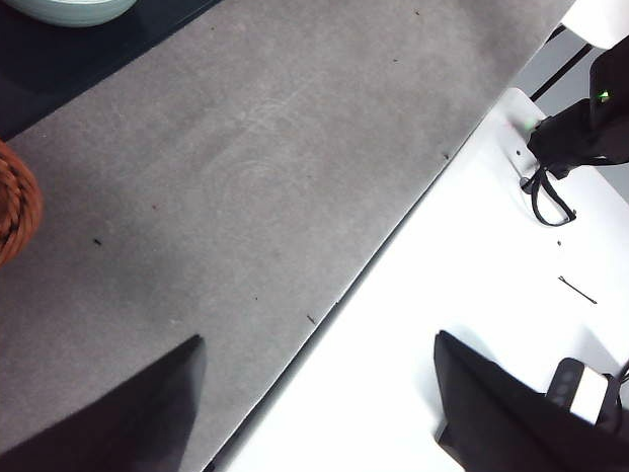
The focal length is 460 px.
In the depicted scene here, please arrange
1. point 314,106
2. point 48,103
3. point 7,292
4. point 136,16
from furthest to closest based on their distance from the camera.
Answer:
point 314,106 → point 136,16 → point 48,103 → point 7,292

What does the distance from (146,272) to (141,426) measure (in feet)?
0.79

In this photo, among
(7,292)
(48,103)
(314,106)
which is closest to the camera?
(7,292)

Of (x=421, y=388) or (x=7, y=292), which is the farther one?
(x=421, y=388)

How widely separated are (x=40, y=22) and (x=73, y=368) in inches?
9.46

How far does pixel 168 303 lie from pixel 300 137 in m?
0.17

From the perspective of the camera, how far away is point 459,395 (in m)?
0.10

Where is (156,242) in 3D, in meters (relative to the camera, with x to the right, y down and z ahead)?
(-0.109, 0.005, 0.321)

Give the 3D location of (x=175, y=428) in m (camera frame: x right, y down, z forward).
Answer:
(-0.030, 0.042, 0.102)

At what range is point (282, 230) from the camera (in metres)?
0.36

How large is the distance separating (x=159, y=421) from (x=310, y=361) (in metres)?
0.26

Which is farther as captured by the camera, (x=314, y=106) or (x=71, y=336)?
(x=314, y=106)

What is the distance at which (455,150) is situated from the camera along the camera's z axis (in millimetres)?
461

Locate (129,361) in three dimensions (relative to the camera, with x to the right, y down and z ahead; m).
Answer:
(-0.118, 0.080, 0.296)

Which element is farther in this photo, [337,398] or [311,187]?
[311,187]

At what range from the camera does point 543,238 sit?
474 millimetres

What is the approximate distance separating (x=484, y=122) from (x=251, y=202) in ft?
0.92

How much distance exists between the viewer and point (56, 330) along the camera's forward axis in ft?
0.93

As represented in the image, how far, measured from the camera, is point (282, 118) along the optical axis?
0.39 meters

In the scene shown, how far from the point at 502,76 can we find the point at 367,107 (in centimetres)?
19.8

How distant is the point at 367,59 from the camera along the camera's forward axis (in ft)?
1.46

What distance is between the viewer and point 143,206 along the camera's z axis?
1.063 ft

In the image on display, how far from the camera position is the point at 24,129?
30.6 cm
